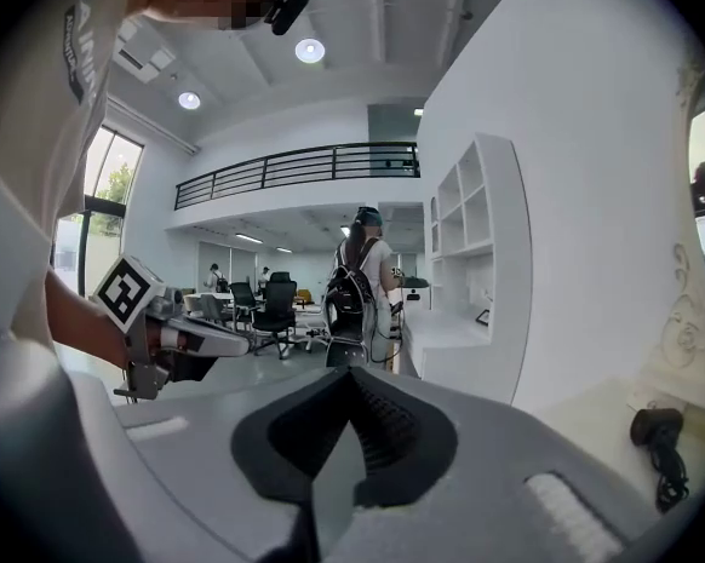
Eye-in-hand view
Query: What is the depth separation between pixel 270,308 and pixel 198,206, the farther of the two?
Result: 0.74 metres.
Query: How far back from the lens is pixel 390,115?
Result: 3.22 metres.
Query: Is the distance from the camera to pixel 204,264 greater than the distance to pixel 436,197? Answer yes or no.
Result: Yes.
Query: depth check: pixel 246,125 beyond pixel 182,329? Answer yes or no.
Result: Yes.
